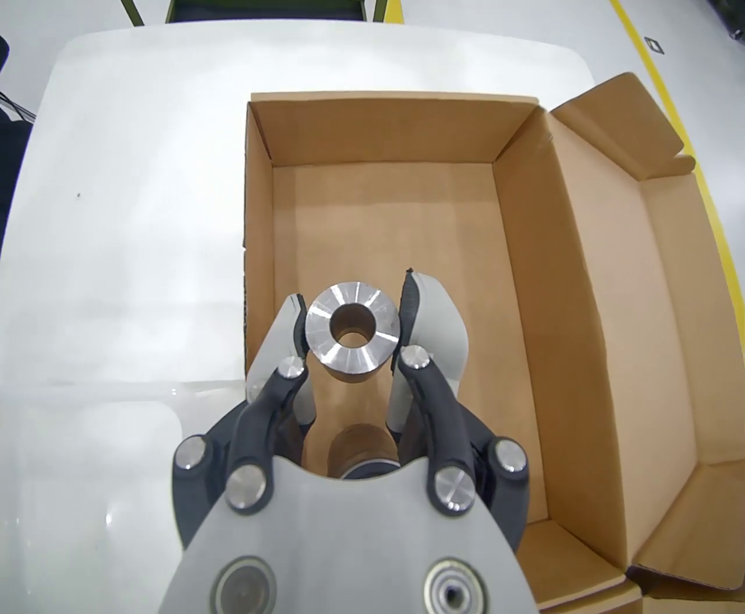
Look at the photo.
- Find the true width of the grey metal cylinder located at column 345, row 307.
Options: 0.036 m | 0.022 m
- 0.036 m
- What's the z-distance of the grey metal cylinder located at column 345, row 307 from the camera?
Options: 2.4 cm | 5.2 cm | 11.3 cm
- 11.3 cm
